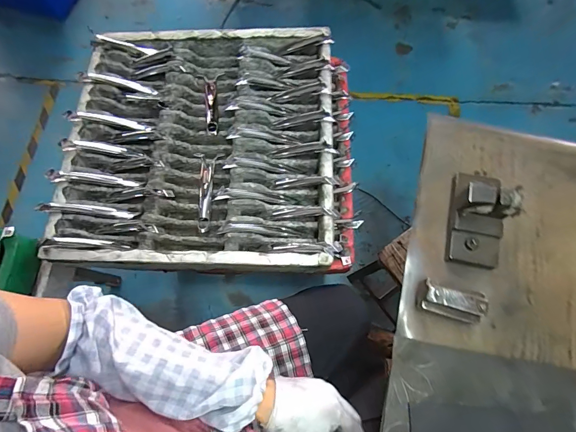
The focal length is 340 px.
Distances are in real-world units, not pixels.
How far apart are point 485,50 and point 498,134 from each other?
4.660ft

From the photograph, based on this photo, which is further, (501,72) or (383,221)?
(501,72)

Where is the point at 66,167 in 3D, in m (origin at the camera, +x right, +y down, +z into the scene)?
(-0.443, -0.096, 0.672)

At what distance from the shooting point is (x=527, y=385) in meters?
0.43

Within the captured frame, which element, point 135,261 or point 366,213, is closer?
point 135,261

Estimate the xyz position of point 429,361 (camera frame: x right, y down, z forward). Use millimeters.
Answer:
(181, 187, 438)

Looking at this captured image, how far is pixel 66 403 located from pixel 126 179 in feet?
1.76

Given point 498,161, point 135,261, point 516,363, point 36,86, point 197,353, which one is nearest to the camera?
point 197,353

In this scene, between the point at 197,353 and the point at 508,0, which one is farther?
the point at 508,0

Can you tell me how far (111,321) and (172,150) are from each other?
0.43 m

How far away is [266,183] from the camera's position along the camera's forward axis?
2.278 ft

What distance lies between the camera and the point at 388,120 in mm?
1358

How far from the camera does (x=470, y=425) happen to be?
0.41 metres

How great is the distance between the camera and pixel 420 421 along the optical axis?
0.41m

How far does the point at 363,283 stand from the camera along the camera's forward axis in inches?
44.74

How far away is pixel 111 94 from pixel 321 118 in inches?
18.76

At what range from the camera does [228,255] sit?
61.5 centimetres

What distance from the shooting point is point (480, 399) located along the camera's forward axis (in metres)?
0.42

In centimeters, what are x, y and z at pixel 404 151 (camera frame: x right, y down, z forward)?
(46.2, -25.6, 136.5)

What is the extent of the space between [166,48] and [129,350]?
670 millimetres

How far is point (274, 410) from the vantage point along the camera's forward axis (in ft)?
1.20

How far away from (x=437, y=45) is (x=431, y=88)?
197 mm

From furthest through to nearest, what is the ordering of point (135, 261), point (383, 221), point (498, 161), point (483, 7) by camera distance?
point (483, 7) > point (383, 221) > point (135, 261) > point (498, 161)
